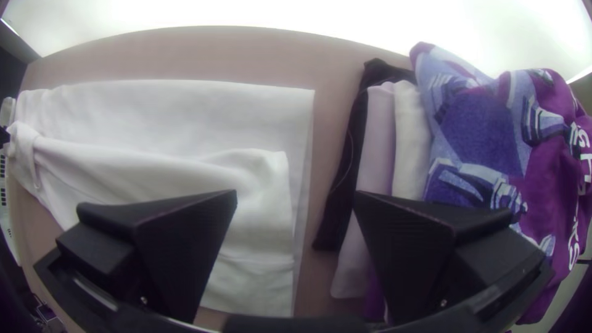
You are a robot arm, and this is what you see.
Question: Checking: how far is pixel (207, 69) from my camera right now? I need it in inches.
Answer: Its depth is about 7.3 inches.

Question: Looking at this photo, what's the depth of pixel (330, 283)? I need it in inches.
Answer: Estimated at 6.3 inches.

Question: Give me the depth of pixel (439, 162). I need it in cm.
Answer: Close to 7.7 centimeters.

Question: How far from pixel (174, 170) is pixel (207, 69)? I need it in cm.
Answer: Best guess: 10.2 centimeters.

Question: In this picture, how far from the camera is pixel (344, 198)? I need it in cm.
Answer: Roughly 15.7 centimeters from the viewpoint.

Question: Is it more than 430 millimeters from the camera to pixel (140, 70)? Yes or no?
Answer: No.

